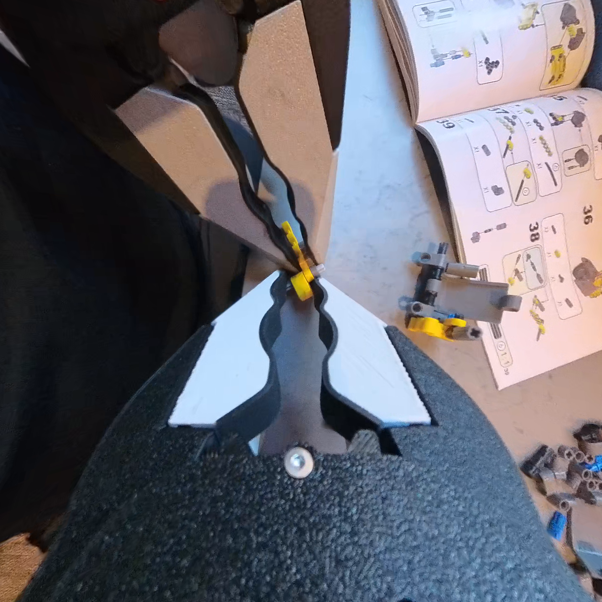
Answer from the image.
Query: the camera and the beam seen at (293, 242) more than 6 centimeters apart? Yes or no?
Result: Yes.
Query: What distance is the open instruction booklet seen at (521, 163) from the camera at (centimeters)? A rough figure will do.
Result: 16 centimeters.
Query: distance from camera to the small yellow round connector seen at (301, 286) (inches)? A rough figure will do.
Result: 6 inches.
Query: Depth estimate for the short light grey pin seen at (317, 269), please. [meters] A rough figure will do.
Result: 0.14 meters.
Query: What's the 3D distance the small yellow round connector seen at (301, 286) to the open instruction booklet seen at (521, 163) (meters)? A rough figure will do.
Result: 0.16 meters.
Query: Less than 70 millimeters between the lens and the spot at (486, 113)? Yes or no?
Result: No.
